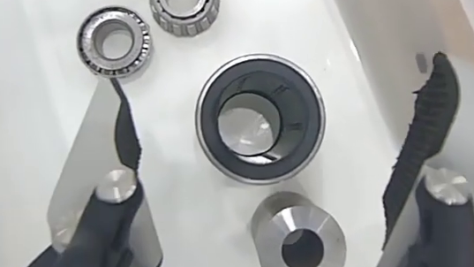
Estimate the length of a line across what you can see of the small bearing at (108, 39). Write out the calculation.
Actual size ≈ 3.7 cm
Opposite edges: (79, 33), (150, 50)
Size in the image = √((150 - 79)² + (50 - 33)²) = 73 px
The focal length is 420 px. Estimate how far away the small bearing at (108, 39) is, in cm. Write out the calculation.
Depth = focal length × actual size / size in the image = 420 × 3.7 / 73 = 21.3 cm
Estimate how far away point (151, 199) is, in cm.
22.2
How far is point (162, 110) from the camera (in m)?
0.230
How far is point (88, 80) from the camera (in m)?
0.228
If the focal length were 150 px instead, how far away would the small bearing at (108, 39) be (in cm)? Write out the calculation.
Depth = focal length × actual size / size in the image = 150 × 3.7 / 73 = 7.6 cm
